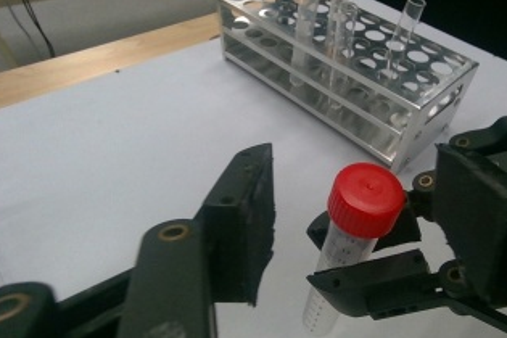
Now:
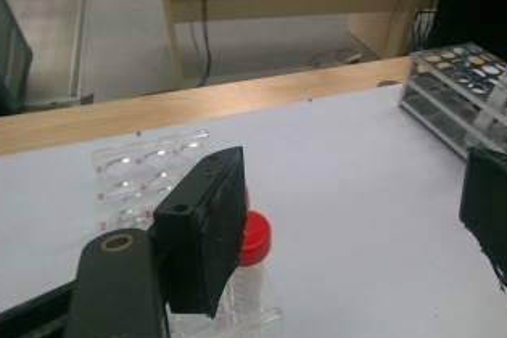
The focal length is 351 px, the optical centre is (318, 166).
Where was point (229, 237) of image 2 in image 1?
on the gripper
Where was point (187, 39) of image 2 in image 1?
[13, 29]
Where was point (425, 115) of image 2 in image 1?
[250, 63]
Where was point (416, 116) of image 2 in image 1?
[242, 67]
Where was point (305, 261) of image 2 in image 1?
[102, 261]
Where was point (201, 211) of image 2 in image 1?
on the gripper
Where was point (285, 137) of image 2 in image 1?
[83, 120]
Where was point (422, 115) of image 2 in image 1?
[247, 64]
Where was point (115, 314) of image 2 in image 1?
on the gripper
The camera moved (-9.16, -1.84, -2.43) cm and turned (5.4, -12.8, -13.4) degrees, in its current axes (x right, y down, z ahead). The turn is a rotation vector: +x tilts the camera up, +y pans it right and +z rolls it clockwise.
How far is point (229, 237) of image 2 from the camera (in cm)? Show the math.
Same point in image 1: it moves with the camera, so can't triangulate
Estimated depth ≈ 8.6 cm
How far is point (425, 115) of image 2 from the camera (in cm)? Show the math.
Same point in image 1: (250, 63)
Lens distortion: small
With the camera's turn undone = (250, 63) rotated by (-5.4, 12.8, 13.4) degrees = (350, 95)
Disparity in x = 350 - 425 = -75 px
Pixels from centre = 350 - 318 = 32 px
Depth = (focal length * move right - pixels from centre * move ahead) / disparity = (351 * (-9.16) - 32 * (-2.43)) / (-75) = (-3215.16 - (-77.76)) / (-75) = -3137.4 / (-75) = 41.8 cm
